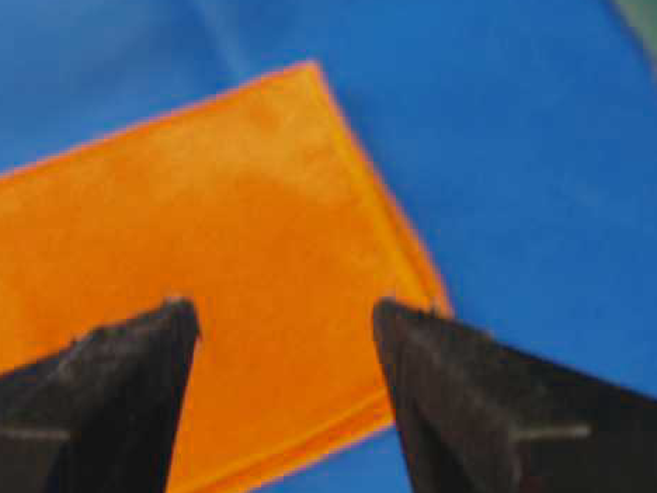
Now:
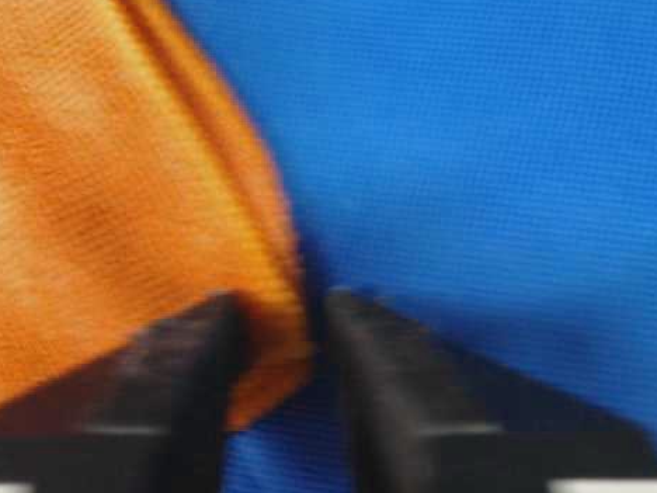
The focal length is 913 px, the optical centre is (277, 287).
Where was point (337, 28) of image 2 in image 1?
[491, 245]
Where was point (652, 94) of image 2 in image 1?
[645, 301]
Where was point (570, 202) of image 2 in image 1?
[603, 346]
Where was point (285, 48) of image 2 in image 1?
[464, 250]
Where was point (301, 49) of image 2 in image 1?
[472, 252]
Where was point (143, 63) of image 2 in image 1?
[396, 244]
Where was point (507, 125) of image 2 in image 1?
[573, 305]
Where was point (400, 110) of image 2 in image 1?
[520, 289]
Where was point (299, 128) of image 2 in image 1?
[469, 289]
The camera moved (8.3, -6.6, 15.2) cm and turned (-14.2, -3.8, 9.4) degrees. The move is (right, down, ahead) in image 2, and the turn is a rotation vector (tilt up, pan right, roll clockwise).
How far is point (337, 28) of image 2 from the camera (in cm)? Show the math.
Match in image 1: (491, 245)
Lens distortion: small
Corrected for the turn = (491, 245) rotated by (14.2, 3.8, -9.4) degrees = (538, -34)
Disparity in x = 538 - 337 = 201 px
Pixels from centre = 538 - 277 = 261 px
Depth = (focal length × move right - pixels from centre × move ahead) / disparity = (913 × 8.3 - 261 × 15.2) / 201 = (7577.9 - 3967.2) / 201 = 3610.7 / 201 = 18.0 cm
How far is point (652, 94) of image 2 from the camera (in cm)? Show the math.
Match in image 1: (645, 301)
Lens distortion: small
Corrected for the turn = (645, 301) rotated by (14.2, 3.8, -9.4) degrees = (710, -2)
Disparity in y = -2 - 94 = -96 px
Pixels from centre = -2 - 287 = -289 px
Depth = (focal length × move down - pixels from centre × move ahead) / disparity = (913 × (-6.6) - (-289) × 15.2) / (-96) = (-6025.8 - (-4392.8)) / (-96) = -1633 / (-96) = 17.0 cm
